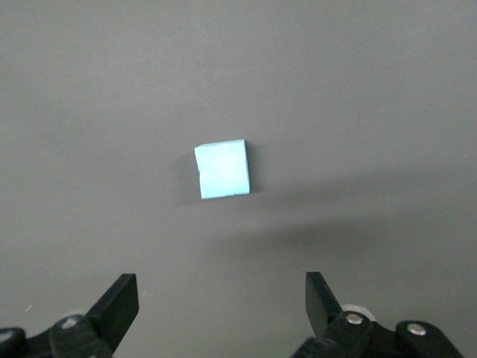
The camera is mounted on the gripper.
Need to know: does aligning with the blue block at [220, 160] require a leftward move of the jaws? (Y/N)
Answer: Y
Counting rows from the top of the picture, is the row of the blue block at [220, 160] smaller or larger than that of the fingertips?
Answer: smaller
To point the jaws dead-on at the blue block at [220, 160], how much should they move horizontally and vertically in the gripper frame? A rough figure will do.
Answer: left: 1 inch, then up: 3 inches
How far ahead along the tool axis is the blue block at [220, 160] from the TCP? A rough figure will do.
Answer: 7 inches
